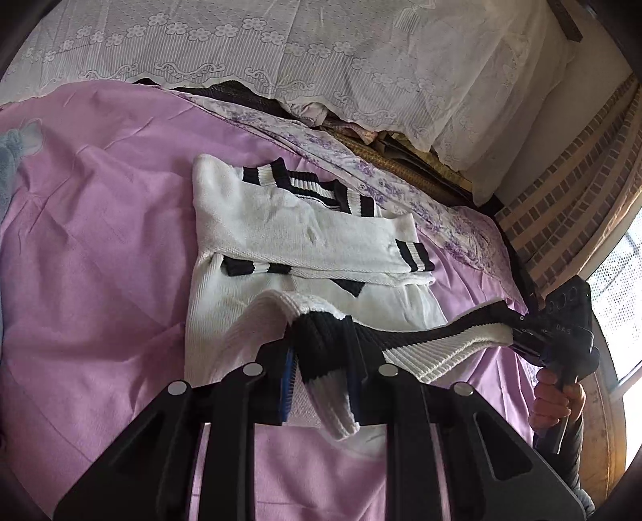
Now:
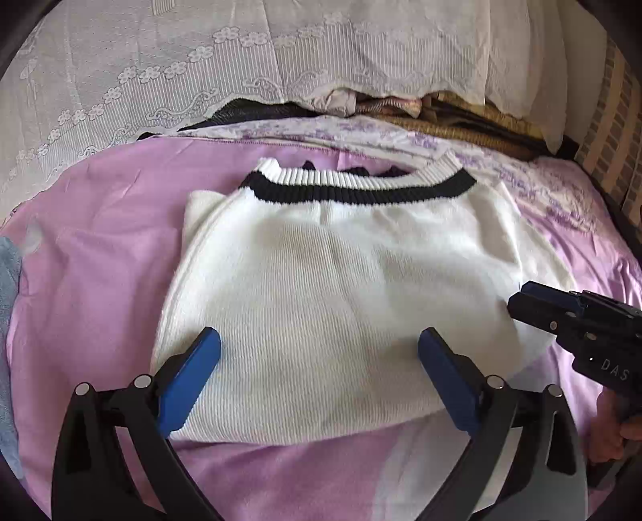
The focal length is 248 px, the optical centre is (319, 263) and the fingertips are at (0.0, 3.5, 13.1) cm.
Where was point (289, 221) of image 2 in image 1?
[256, 198]
